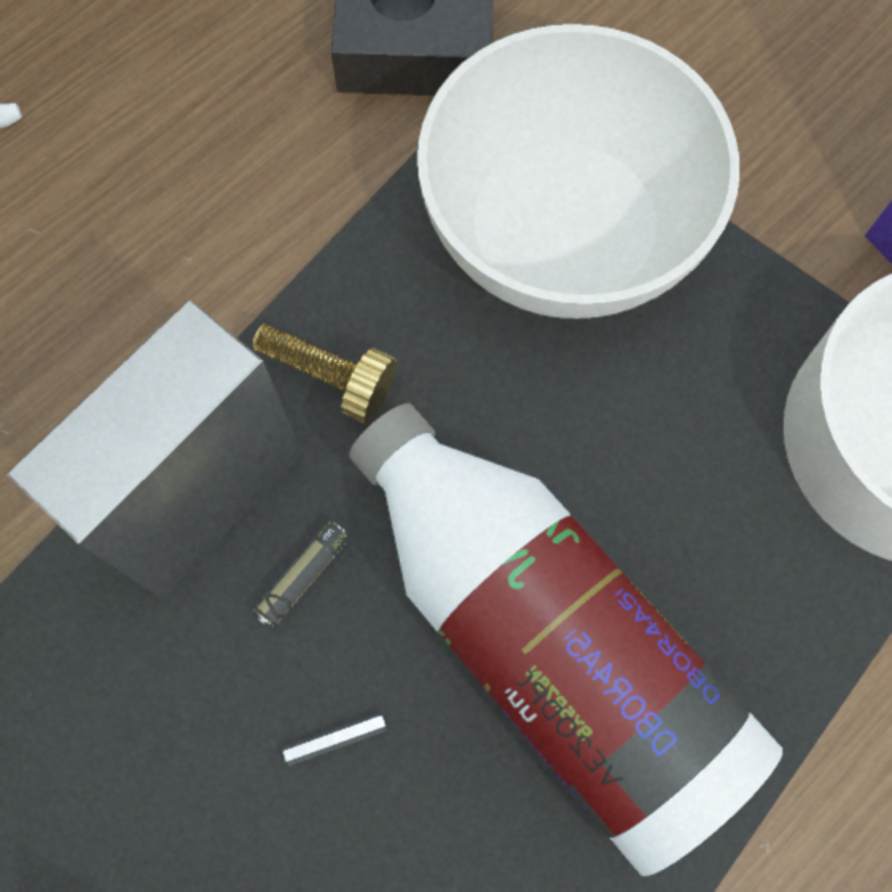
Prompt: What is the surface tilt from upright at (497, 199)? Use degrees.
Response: 90

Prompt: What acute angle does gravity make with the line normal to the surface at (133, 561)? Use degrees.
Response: 90

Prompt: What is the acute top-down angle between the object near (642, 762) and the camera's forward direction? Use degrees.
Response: 40

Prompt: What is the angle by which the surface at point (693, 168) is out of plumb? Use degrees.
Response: 24

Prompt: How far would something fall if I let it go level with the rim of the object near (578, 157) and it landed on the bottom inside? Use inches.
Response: 2

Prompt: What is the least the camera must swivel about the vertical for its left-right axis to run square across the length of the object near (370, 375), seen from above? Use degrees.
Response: 64

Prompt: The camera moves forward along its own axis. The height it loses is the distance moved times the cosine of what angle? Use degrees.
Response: 18

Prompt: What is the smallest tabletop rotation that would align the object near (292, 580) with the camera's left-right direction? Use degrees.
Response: 51

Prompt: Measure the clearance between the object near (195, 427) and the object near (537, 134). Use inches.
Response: 3

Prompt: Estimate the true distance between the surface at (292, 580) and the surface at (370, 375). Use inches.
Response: 3

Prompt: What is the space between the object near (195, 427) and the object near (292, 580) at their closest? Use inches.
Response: 1

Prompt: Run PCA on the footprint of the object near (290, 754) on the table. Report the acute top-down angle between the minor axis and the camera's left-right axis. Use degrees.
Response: 70

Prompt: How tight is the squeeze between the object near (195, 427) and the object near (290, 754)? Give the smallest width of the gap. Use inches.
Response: 3

